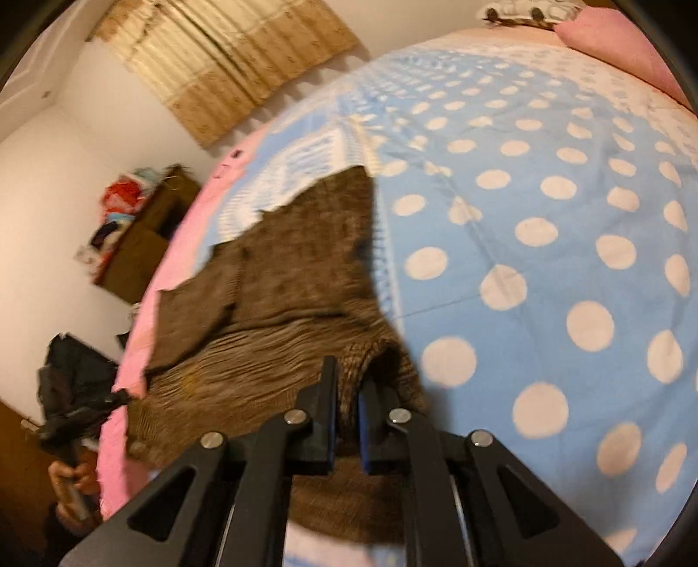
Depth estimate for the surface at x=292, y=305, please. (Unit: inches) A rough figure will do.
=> 8 in
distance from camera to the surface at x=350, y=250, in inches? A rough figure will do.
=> 8 in
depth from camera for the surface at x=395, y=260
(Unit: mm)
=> 190 mm
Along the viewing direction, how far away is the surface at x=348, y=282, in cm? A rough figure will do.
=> 19 cm
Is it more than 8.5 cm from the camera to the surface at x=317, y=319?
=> Yes
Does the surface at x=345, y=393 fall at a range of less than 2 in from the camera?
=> No
